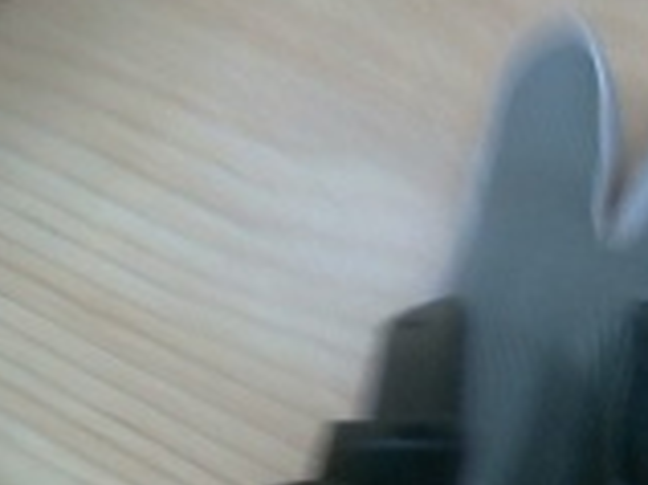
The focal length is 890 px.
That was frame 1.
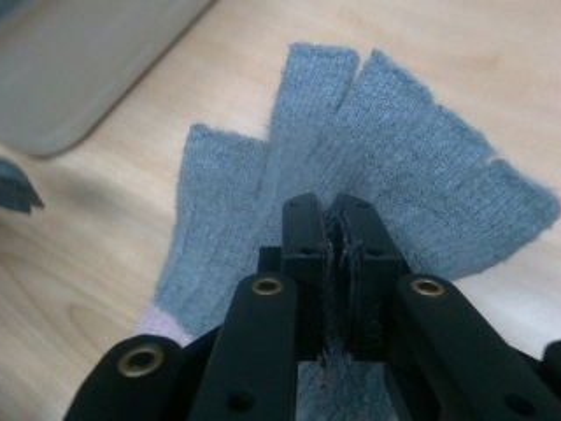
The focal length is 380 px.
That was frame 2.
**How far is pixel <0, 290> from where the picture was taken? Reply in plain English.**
That's 17.8 cm.

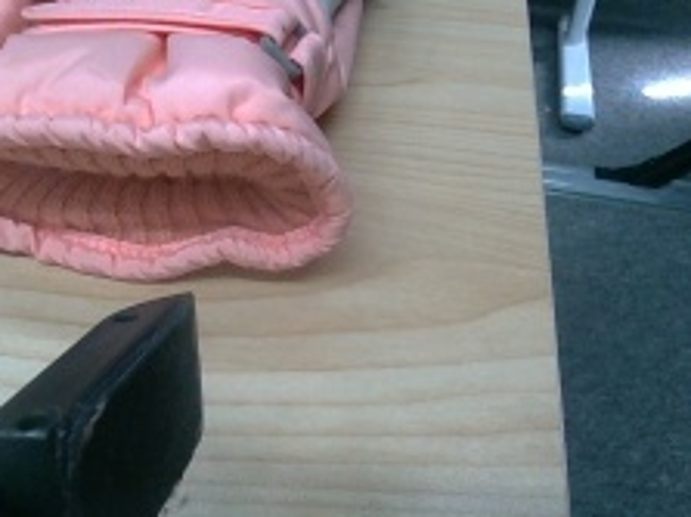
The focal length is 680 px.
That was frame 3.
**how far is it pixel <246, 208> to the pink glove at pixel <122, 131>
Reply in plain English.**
My estimate is 3.2 cm.

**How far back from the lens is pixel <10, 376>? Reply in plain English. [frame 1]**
It's about 18.0 cm away.

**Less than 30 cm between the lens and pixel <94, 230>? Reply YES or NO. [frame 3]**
YES.

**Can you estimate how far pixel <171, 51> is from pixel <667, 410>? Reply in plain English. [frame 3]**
It's about 87.8 cm.

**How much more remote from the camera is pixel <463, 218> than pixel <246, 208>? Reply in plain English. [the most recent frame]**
by 3.1 cm

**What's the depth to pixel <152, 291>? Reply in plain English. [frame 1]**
About 18.1 cm.

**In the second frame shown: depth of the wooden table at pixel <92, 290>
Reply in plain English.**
That's 17.3 cm.

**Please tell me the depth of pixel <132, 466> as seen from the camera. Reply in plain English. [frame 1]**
The camera is 16.3 cm from pixel <132, 466>.

